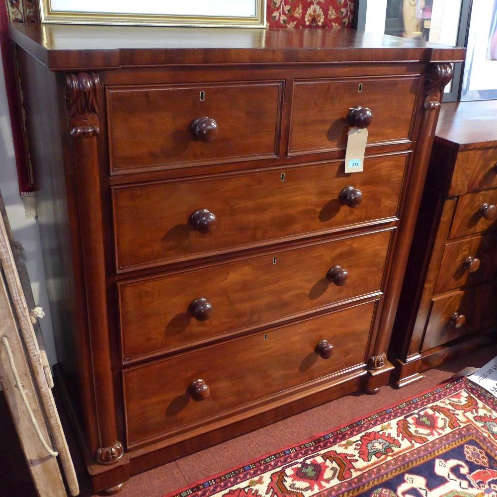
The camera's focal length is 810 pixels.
How far back from the lens is the paper auction tag? A rough figure will do.
I'd estimate 2.2 m.
Report the depth value at the turned column @ column 94, row 251. A rough figure will do.
Looks like 2.0 m.
Camera-to-mahogany chest of drawers @ column 219, row 223 range? A rough figure will do.
The depth is 2.1 m.
I'm wondering how far the mahogany chest of drawers @ column 219, row 223 is from the point at column 364, row 205. A rough figure will do.
0.5 m
From the viewpoint of this shot, is the point at column 248, row 215 under 5 m away?
yes
